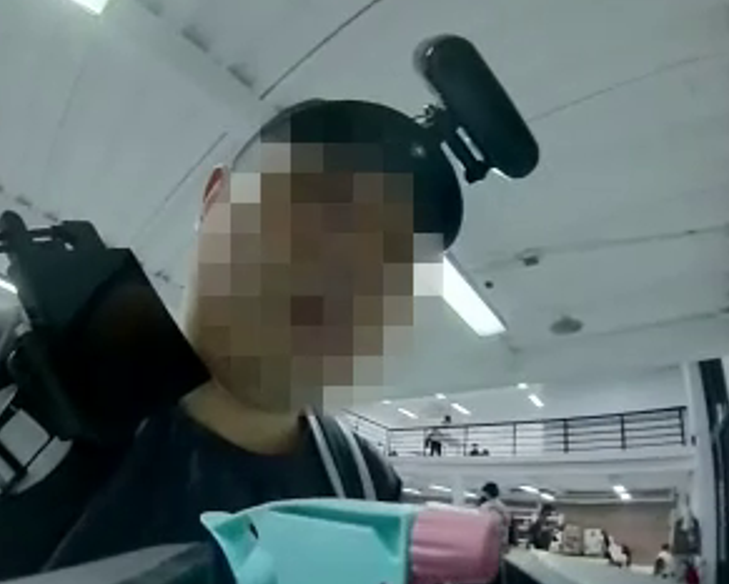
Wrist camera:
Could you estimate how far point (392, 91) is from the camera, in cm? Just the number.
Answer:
159.6
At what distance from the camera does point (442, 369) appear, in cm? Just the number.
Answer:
385.9
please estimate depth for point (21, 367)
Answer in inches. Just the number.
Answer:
6.5
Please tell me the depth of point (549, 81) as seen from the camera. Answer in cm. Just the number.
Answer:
143.0
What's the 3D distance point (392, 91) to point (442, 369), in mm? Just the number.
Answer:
2897
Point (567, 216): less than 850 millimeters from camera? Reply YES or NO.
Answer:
NO
